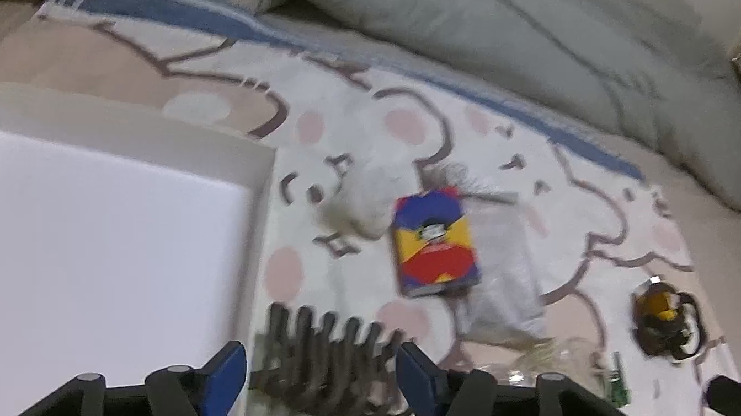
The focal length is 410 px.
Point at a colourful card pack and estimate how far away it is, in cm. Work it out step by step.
Position in the image: (432, 229)
Edge pixels: (395, 249), (470, 234)
Size in pixels = √((470 − 395)² + (249 − 234)²) = 76 px
True size ≈ 6.3 cm
Depth = focal length × true size ÷ size in pixels = 410 × 6.3 ÷ 76 = 34.0 cm
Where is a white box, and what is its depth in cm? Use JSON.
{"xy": [61, 237], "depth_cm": 25.6}
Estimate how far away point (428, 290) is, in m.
0.316
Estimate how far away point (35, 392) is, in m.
0.195
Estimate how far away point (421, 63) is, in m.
0.572
